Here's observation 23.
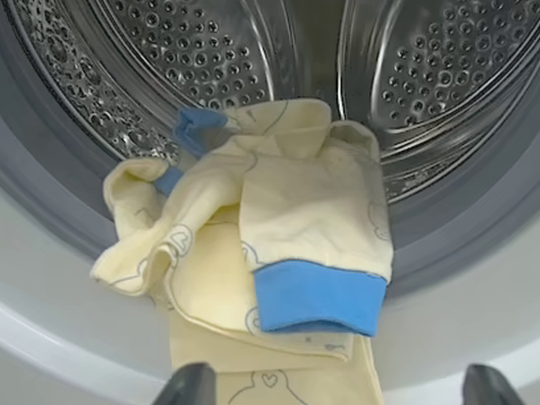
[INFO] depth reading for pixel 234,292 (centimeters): 32.1
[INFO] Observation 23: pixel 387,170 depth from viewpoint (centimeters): 38.9
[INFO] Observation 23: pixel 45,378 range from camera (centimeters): 38.0
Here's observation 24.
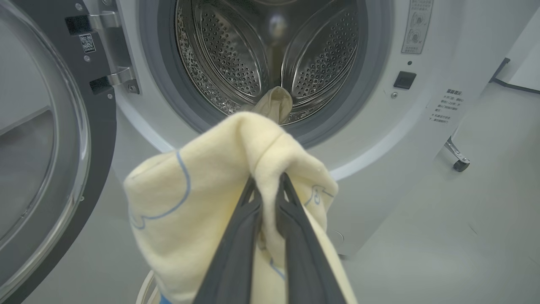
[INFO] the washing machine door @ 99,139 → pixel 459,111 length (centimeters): 49.0
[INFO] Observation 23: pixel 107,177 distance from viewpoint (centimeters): 39.3
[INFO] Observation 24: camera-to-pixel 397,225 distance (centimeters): 63.0
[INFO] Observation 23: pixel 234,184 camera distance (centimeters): 36.1
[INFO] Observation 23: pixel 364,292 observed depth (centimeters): 30.5
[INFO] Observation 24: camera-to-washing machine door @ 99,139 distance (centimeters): 27.0
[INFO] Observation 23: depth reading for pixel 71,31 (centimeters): 40.4
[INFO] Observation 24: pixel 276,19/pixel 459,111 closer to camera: pixel 459,111
